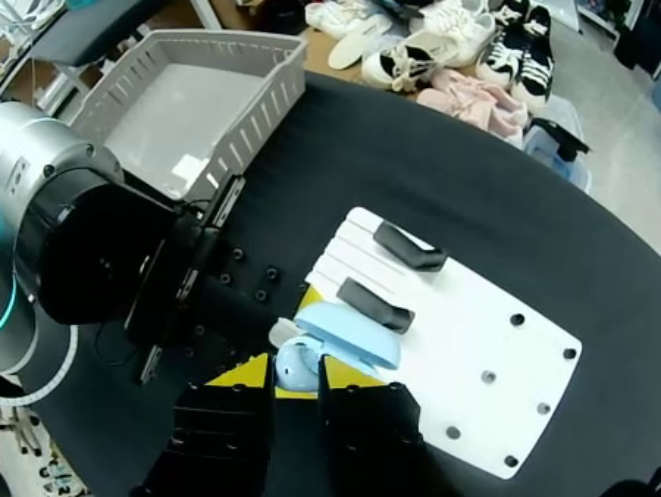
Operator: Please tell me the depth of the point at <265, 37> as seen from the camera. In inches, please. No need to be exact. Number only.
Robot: 13
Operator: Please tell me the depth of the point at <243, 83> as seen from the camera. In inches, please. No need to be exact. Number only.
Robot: 16
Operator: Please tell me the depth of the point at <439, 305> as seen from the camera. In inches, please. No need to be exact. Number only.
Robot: 11
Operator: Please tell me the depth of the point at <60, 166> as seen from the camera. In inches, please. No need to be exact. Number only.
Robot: 5
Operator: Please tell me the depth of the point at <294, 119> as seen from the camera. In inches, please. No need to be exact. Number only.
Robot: 14
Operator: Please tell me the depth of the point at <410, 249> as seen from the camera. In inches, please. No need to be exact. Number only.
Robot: 11
